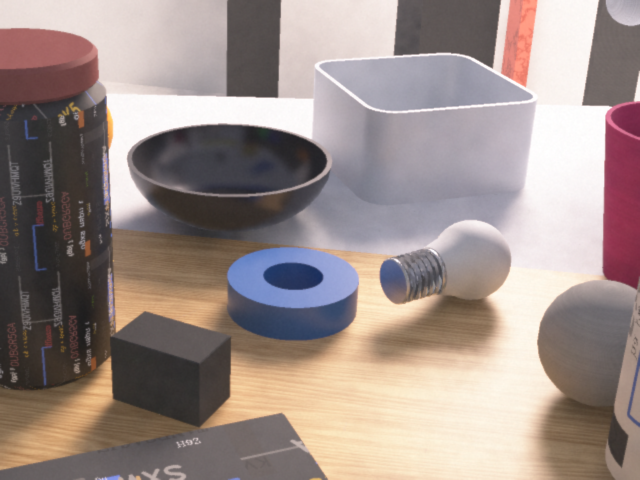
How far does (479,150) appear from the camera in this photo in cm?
71.2

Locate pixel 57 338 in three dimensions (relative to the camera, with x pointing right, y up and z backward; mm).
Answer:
(-117, -44, -473)

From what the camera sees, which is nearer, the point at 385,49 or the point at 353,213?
the point at 353,213

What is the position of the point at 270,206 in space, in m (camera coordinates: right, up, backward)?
(-0.029, 0.019, -0.615)

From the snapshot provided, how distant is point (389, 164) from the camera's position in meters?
0.692

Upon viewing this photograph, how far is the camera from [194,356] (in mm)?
457

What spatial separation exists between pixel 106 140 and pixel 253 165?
25.3 cm

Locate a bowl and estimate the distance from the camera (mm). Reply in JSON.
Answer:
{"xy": [229, 172], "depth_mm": 713}

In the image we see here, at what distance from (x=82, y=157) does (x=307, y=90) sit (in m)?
3.346

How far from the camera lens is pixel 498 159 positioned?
721 mm

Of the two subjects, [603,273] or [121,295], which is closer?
[121,295]

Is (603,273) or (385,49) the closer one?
(603,273)

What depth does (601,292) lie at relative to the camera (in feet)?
1.562

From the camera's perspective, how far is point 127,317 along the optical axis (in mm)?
551

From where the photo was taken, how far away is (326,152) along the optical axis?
2.218ft

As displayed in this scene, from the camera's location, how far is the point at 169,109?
0.862 m

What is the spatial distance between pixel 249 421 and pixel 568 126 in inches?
20.05

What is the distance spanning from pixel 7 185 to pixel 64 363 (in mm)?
90
